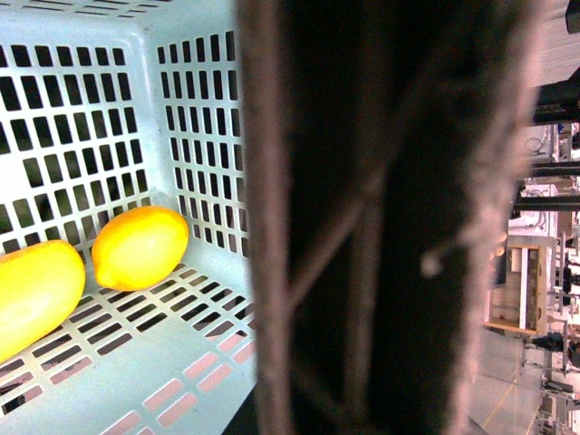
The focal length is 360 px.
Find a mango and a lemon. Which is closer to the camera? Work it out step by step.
Mango: pixel (31, 294), depth: about 23.7 cm
Lemon: pixel (140, 246), depth: about 28.6 cm
Comparison: 23.7 < 28.6
Closer to the camera: mango
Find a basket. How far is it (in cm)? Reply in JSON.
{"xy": [173, 362], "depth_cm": 25.6}
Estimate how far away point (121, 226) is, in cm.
28.4
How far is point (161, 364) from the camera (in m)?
0.26
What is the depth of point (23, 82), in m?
0.24
